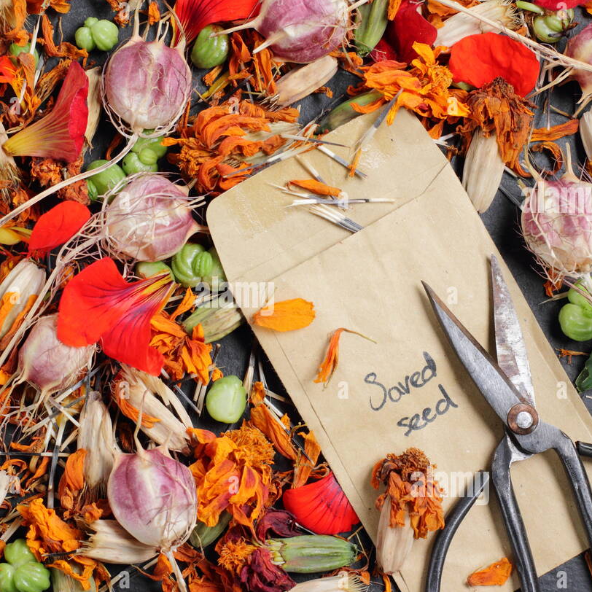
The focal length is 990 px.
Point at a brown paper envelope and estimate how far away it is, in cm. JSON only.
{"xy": [405, 347], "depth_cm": 30.6}
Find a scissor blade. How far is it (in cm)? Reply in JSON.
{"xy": [509, 337], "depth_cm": 29.9}
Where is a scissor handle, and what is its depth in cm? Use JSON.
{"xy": [446, 542], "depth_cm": 29.5}
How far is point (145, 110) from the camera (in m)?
0.293
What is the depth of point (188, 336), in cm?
30.3
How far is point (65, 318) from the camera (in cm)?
29.2
